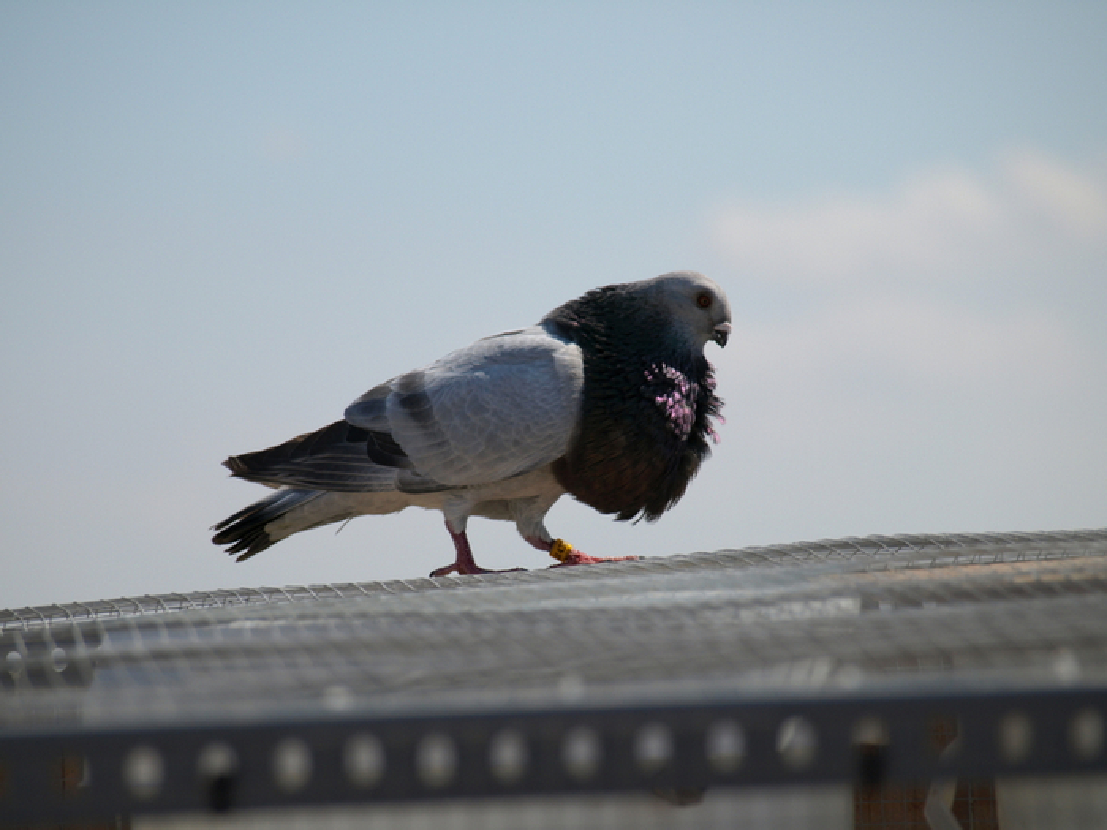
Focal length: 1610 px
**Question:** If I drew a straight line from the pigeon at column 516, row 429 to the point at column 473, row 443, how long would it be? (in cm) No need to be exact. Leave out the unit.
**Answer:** 3

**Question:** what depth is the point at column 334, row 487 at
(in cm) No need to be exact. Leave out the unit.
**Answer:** 94

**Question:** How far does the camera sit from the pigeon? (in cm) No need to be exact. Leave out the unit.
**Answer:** 90

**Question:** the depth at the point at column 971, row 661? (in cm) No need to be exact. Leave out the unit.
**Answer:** 52

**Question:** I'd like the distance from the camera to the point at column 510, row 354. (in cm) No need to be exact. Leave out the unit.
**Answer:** 93

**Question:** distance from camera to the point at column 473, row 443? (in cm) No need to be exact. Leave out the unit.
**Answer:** 91

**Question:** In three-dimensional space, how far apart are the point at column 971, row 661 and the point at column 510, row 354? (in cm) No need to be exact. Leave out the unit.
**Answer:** 45

